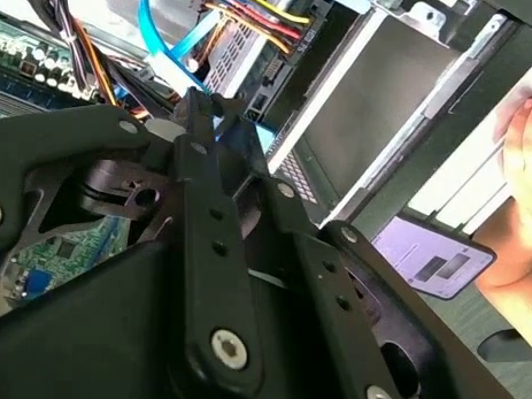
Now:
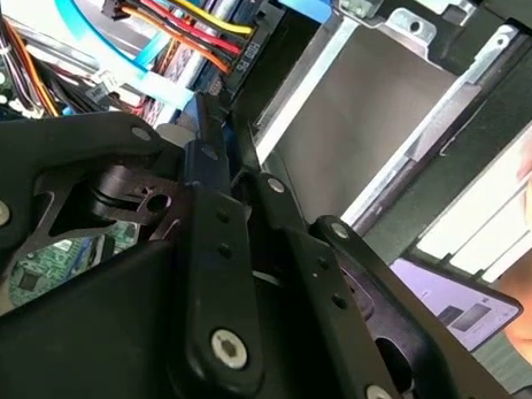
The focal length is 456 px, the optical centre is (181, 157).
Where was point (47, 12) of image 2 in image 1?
[90, 3]
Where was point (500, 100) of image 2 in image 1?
[493, 70]
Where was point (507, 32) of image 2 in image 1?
[498, 19]
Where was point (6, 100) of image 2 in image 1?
[56, 83]
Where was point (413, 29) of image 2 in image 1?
[428, 17]
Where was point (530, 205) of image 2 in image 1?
[507, 162]
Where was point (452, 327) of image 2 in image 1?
[436, 276]
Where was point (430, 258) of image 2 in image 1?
[419, 214]
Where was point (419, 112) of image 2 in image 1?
[427, 82]
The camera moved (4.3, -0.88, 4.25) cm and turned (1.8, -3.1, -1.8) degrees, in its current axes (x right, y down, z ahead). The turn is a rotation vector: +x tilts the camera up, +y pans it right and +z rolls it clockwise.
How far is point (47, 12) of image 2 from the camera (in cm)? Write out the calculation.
Match in image 1: (90, 3)
Lens distortion: small
With the camera's turn undone = (90, 3) rotated by (-1.8, 3.1, 1.8) degrees = (121, 18)
Shift in x = 121 - 47 = 74 px
Pixels from centre = 121 - 181 = -60 px
Depth = (focal length * move right - pixels from centre * move ahead) / shift = (456 * 4.3 - (-60) * 4.25) / 74 = (1960.8 - (-255)) / 74 = 2215.8 / 74 = 29.9 cm
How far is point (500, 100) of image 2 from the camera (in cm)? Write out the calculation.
Match in image 1: (493, 70)
Lens distortion: small
With the camera's turn undone = (493, 70) rotated by (-1.8, 3.1, 1.8) degrees = (531, 92)
Shift in x = 531 - 500 = 31 px
Pixels from centre = 531 - 181 = 350 px
Depth = (focal length * move right - pixels from centre * move ahead) / shift = (456 * 4.3 - 350 * 4.25) / 31 = (1960.8 - 1487.5) / 31 = 473.3 / 31 = 15.3 cm
